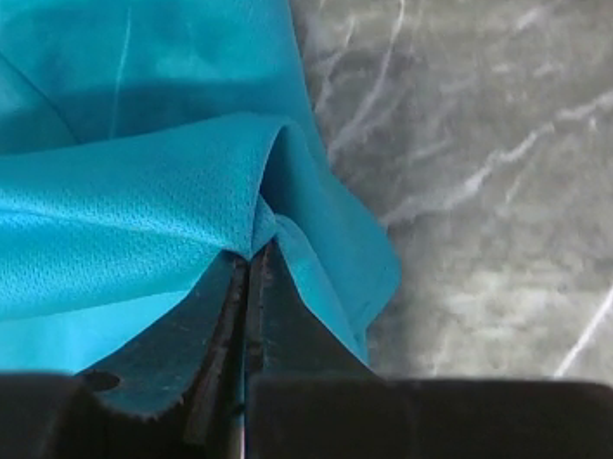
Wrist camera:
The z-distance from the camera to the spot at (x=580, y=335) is 252 mm.
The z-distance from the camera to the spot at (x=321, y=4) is 210 mm.
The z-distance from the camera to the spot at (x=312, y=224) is 181 mm.
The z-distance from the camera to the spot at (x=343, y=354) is 88 mm.
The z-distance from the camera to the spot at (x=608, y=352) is 253 mm.
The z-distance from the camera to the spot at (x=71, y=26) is 222 mm.
